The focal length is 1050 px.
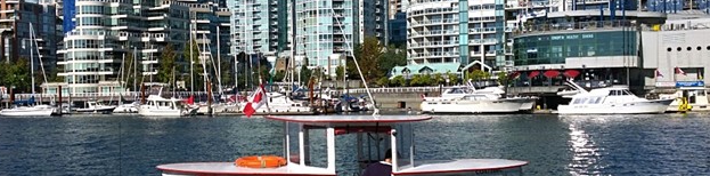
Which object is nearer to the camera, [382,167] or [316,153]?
[382,167]

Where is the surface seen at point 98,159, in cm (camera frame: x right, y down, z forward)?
(-1297, 360, 5285)

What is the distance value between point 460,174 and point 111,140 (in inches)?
2088

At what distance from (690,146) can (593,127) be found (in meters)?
21.3

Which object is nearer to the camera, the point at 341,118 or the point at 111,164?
the point at 341,118

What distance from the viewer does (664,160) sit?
1888 inches

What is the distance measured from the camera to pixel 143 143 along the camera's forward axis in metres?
65.6

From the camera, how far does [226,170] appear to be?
20.0m

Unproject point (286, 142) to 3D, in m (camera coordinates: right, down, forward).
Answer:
(-1.39, 1.10, 21.31)

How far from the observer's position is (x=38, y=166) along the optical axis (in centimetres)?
4946

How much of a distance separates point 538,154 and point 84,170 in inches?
860

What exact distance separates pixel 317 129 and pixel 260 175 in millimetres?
2039

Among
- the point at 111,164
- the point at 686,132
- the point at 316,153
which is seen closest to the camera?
the point at 316,153

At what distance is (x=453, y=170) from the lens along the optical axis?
19.7 meters

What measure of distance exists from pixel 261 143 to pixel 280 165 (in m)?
42.5

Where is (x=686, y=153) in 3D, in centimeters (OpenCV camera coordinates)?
(1605, 317, 5128)

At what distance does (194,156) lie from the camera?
175 ft

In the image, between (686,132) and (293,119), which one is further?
(686,132)

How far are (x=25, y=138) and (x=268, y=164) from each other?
2291 inches

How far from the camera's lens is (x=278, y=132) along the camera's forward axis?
7707 cm

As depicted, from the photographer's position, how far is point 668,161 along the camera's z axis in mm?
47353

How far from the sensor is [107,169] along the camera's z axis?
4671 cm

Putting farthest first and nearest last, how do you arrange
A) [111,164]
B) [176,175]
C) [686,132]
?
1. [686,132]
2. [111,164]
3. [176,175]
